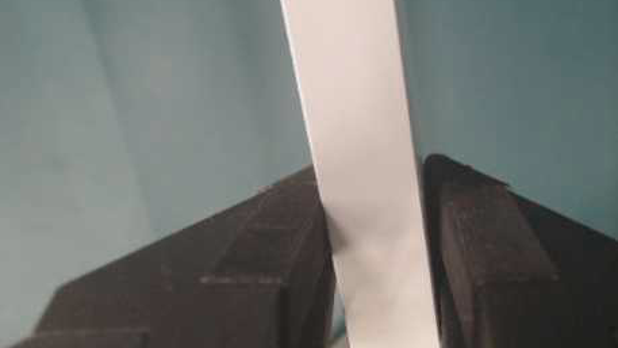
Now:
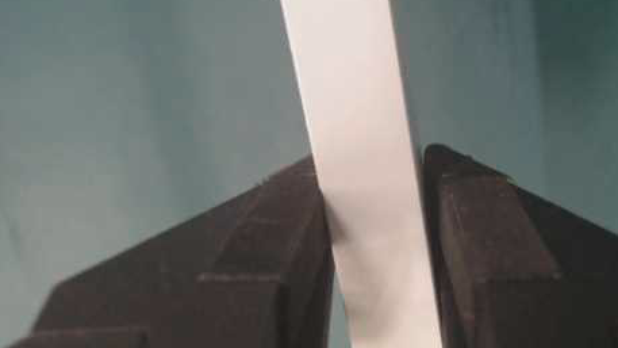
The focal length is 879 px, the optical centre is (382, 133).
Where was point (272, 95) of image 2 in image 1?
out of view
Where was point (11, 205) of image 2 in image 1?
[122, 79]
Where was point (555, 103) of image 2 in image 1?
[540, 1]
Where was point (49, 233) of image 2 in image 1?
[150, 102]
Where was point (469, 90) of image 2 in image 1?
out of view
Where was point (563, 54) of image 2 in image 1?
out of view
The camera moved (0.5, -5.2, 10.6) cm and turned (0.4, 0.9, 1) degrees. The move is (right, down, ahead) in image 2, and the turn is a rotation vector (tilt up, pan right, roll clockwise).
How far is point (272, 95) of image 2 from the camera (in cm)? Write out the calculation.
Same point in image 1: out of view, so can't triangulate
Depth ≈ 33.3 cm
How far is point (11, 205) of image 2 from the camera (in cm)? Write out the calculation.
Same point in image 1: (122, 79)
Lens distortion: small
Corrected for the turn = (122, 79) rotated by (-0.4, -0.9, -1) degrees = (106, 90)
Disparity in y = 90 − 205 = -115 px
Pixels from centre = 90 − 133 = -43 px
Depth = (focal length × move down − pixels from centre × move ahead) / disparity = (879 × (-5.2) − (-43) × 10.6) / (-115) = (-4570.8 − (-455.8)) / (-115) = -4115 / (-115) = 35.8 cm
